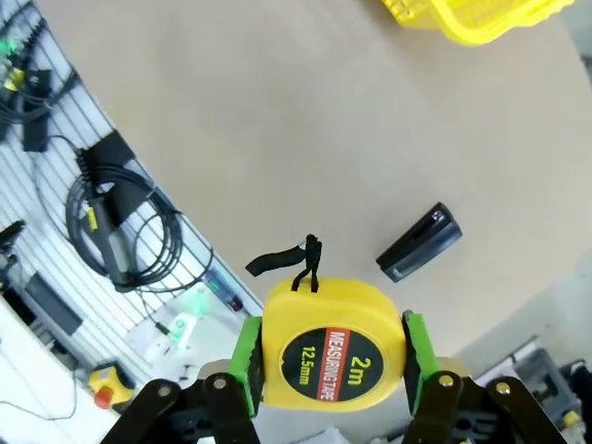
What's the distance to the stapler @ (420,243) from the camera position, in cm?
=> approximately 45.0 centimeters
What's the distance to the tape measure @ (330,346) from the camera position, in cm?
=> approximately 12.0 centimeters
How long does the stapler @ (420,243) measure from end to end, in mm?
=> approximately 112 millimeters
